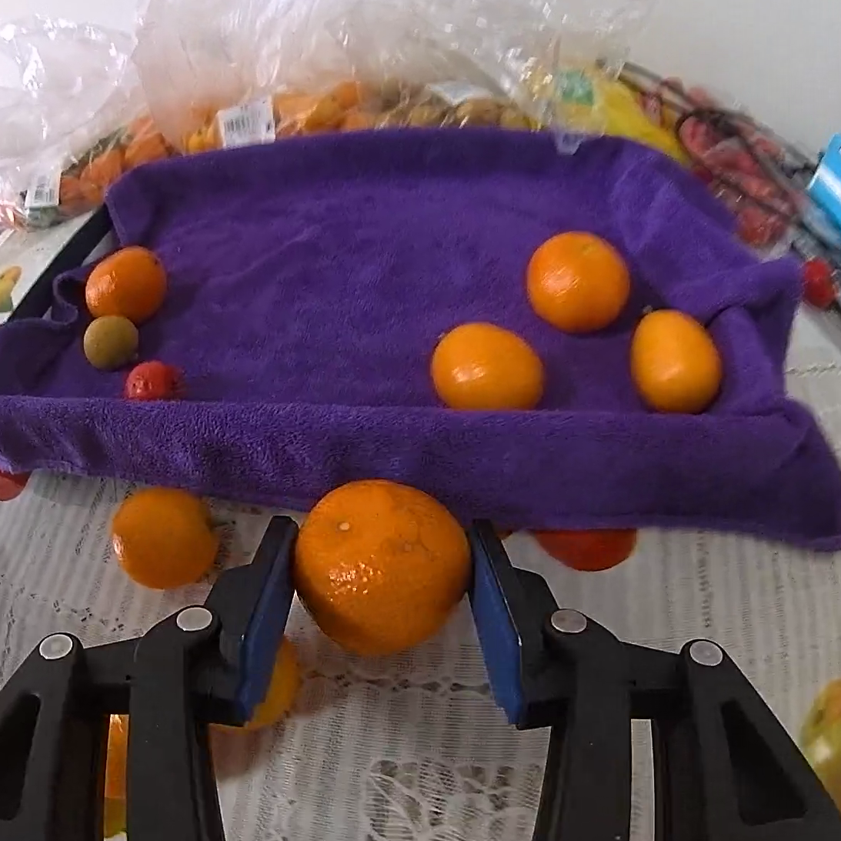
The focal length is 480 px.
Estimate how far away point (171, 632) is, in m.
0.070
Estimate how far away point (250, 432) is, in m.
0.129
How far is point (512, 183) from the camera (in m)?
0.244
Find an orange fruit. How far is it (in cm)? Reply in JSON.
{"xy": [382, 558], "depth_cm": 9.0}
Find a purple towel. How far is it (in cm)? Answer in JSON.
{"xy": [323, 262], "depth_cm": 21.8}
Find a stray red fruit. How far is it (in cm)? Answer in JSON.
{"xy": [151, 381], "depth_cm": 15.8}
